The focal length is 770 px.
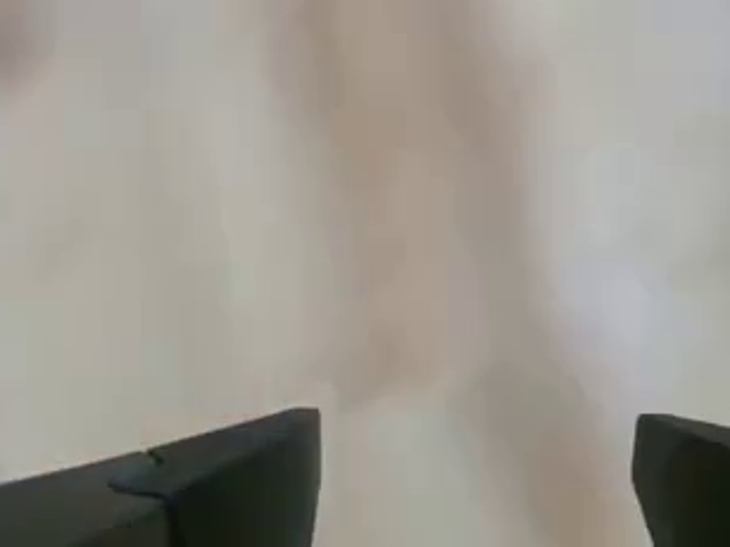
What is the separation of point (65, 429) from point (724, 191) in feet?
0.782

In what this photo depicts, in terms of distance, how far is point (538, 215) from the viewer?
0.269 m

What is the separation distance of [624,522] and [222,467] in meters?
0.205

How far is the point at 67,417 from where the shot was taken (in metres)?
0.266

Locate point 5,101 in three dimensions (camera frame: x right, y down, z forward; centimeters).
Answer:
(-13.3, -6.4, 30.0)

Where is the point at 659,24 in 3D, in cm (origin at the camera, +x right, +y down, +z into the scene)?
(10.8, -9.0, 28.3)

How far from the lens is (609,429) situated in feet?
0.801

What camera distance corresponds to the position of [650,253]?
10.30 inches

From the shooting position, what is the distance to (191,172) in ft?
0.938

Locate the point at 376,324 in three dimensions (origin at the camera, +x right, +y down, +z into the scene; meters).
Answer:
(0.004, 0.018, 0.263)

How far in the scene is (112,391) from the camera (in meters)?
0.267

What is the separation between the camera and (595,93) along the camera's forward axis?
0.278 metres

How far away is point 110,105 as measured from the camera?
0.296 meters

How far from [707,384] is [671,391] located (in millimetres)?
12

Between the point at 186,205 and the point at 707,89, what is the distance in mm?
190

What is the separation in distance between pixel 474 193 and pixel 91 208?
0.449ft

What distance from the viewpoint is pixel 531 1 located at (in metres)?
0.290

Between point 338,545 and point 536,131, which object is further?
point 536,131
